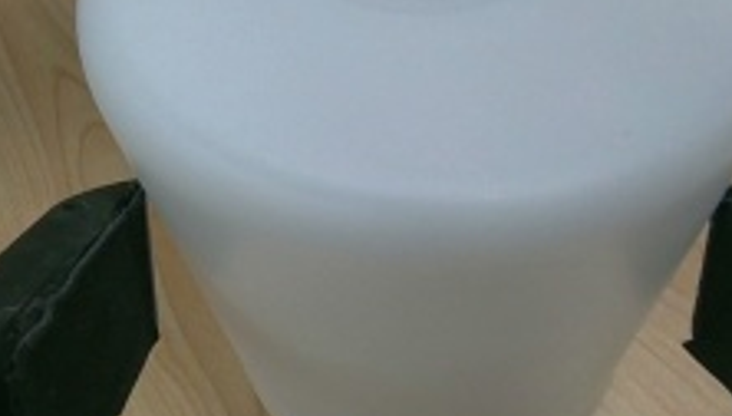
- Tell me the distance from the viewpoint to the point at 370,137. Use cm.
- I'd say 6.2 centimeters.
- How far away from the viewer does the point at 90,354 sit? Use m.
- 0.077 meters.
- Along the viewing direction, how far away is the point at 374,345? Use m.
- I'd say 0.076 meters.
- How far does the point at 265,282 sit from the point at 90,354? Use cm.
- 2.2 centimeters
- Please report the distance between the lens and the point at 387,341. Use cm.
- Close to 7.5 centimeters.
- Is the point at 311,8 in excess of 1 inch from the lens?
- yes
